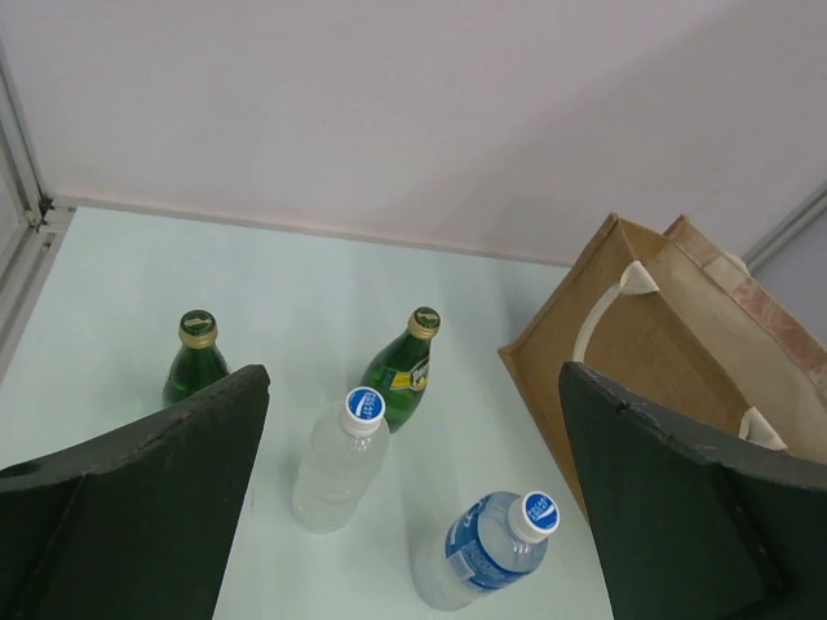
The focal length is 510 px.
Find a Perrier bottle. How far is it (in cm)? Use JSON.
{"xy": [397, 371], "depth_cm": 48.9}
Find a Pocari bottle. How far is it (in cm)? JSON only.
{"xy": [495, 543], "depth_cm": 36.3}
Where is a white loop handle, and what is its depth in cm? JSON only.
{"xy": [636, 280], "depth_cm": 48.9}
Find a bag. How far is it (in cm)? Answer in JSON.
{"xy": [641, 310], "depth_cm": 49.2}
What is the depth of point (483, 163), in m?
0.71
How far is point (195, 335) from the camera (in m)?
0.38
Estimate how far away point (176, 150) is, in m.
0.63
